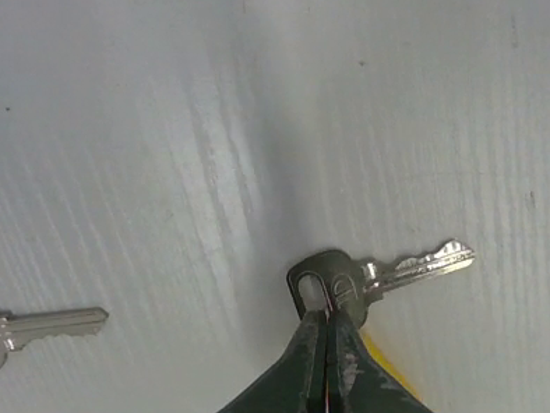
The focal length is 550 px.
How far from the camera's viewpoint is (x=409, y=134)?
142 mm

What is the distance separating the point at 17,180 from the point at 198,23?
0.212ft

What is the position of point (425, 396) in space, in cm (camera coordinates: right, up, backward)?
(4.6, -5.9, -16.0)

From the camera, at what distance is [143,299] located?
16.0 cm

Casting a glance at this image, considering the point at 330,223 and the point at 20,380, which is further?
the point at 20,380

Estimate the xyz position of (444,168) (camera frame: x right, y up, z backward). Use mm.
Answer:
(45, 10, -143)

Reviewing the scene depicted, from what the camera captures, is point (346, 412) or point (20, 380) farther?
point (20, 380)

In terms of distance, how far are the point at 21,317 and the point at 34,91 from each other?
0.212ft

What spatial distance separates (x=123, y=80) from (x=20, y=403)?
106 mm

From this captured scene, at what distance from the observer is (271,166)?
0.483ft

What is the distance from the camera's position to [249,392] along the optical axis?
89 mm

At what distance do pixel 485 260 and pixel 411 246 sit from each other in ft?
0.07

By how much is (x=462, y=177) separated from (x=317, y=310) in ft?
0.18

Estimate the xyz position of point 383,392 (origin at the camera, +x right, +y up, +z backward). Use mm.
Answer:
(18, -31, -87)

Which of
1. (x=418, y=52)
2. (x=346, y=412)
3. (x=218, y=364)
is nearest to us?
(x=346, y=412)

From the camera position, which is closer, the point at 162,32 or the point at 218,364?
the point at 162,32

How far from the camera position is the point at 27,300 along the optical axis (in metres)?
0.16

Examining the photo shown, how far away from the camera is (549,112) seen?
0.14 m

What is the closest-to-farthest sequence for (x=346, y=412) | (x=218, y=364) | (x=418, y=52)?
(x=346, y=412), (x=418, y=52), (x=218, y=364)

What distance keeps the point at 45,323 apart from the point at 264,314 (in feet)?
0.21

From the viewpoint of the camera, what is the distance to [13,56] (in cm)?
14.6

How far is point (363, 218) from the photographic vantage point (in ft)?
0.49

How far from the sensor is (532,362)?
154mm
